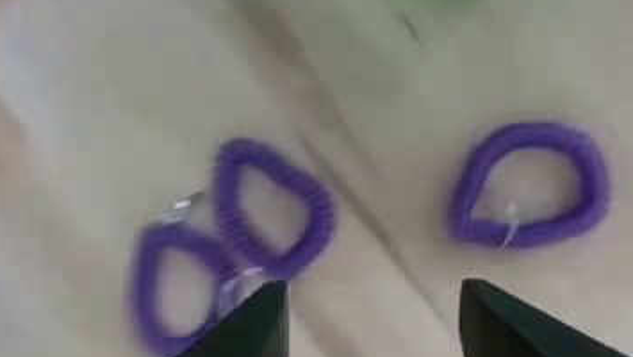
Turned upside down by a half turn, would the image show the purple spring keychain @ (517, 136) in its left half? Yes
Which border of the frame, right or left, lies nearest the purple spring keychain? Right
